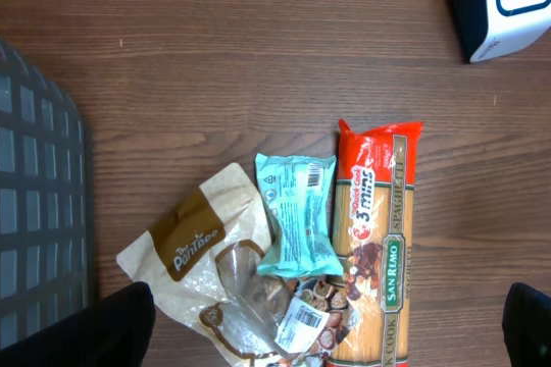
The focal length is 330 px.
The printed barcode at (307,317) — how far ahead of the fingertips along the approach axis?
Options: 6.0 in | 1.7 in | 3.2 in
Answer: 6.0 in
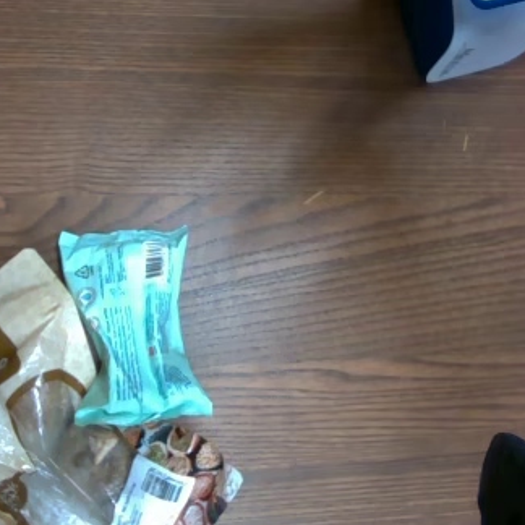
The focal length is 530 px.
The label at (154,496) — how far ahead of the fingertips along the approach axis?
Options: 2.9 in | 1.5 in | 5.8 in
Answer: 5.8 in
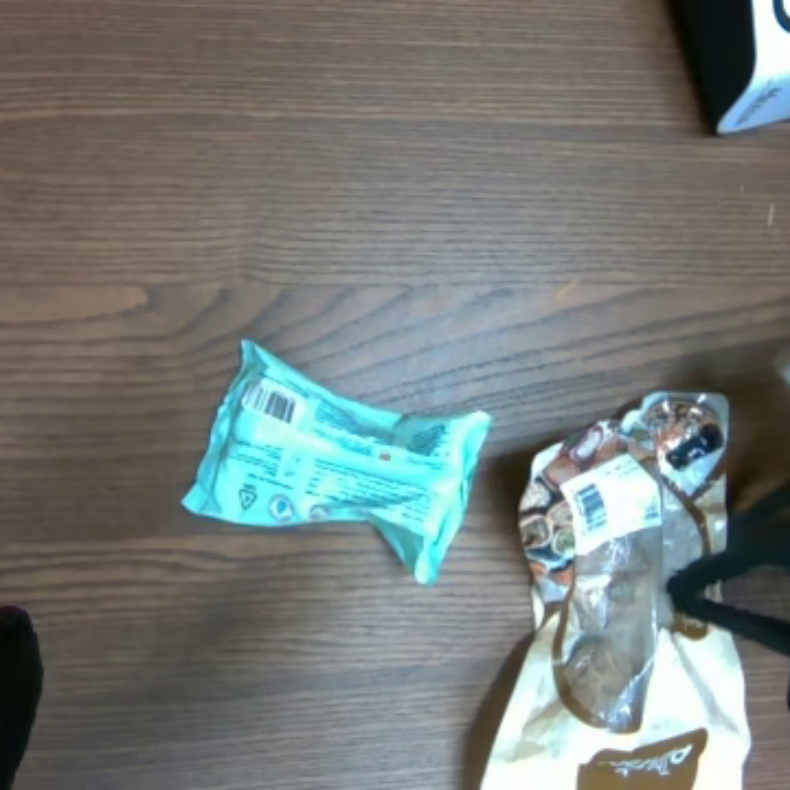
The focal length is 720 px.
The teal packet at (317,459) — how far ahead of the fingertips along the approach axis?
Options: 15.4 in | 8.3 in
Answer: 8.3 in
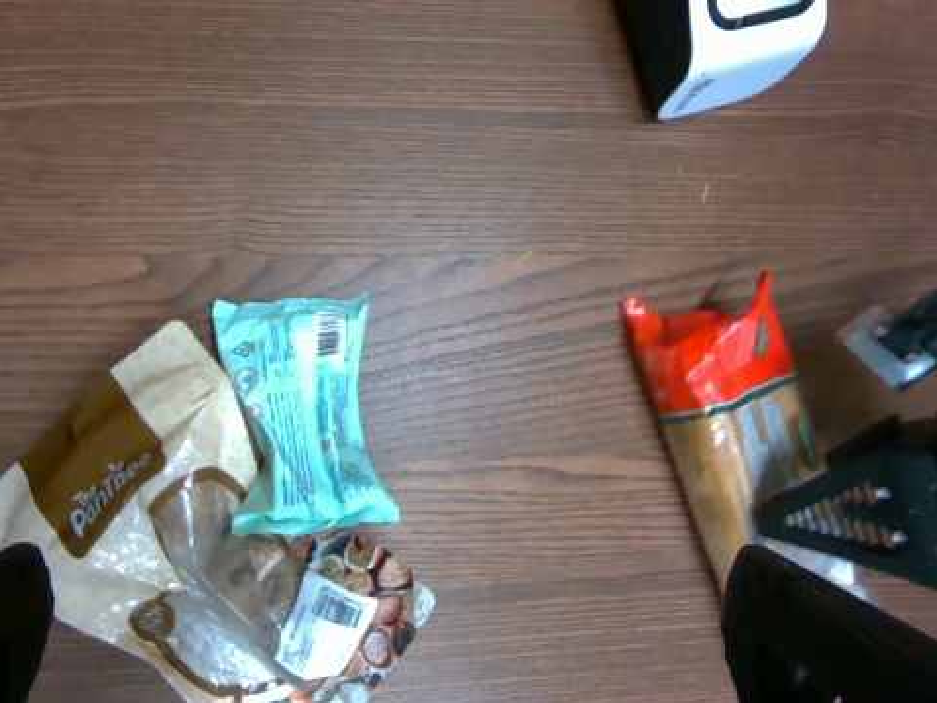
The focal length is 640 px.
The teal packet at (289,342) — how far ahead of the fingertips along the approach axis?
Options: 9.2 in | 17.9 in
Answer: 9.2 in
